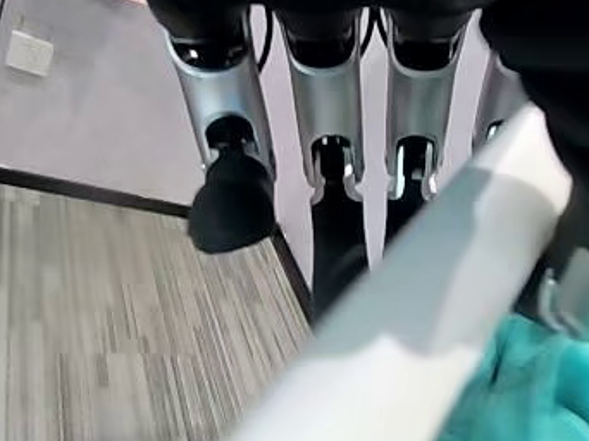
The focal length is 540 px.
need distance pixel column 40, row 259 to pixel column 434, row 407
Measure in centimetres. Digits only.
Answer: 123.0
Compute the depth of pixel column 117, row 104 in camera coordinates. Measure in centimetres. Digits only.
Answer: 127.4
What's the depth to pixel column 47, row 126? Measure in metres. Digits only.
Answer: 1.264
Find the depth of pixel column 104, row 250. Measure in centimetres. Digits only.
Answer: 128.2
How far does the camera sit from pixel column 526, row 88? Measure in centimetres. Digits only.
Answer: 6.2
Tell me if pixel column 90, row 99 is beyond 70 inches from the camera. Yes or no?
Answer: no
